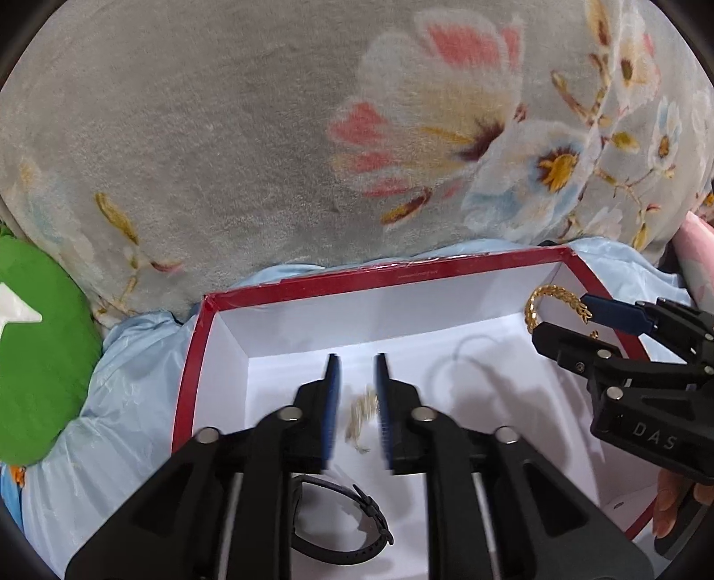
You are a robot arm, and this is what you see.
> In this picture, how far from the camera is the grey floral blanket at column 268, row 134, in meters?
The camera is 0.177 m from the grey floral blanket at column 268, row 134.
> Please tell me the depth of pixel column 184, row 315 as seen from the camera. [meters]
Approximately 0.309 m.
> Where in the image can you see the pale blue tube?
I can't spot any pale blue tube.
